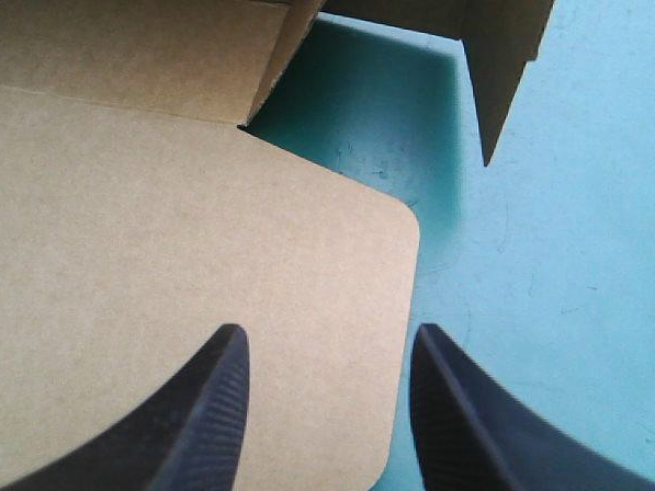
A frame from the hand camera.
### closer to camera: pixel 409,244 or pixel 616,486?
pixel 616,486

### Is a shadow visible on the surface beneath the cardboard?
Yes, a shadow is visible on the surface.

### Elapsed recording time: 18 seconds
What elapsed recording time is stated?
18 seconds

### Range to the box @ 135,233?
9.9 inches

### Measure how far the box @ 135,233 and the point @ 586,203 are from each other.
8.6 inches

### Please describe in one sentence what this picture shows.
The picture shows brown cardboard flaps, apparently part of an open box, on a blue surface, with two dark gripper fingers at the bottom edge.

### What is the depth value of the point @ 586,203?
10.7 inches

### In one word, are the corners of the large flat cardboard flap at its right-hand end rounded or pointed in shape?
Rounded

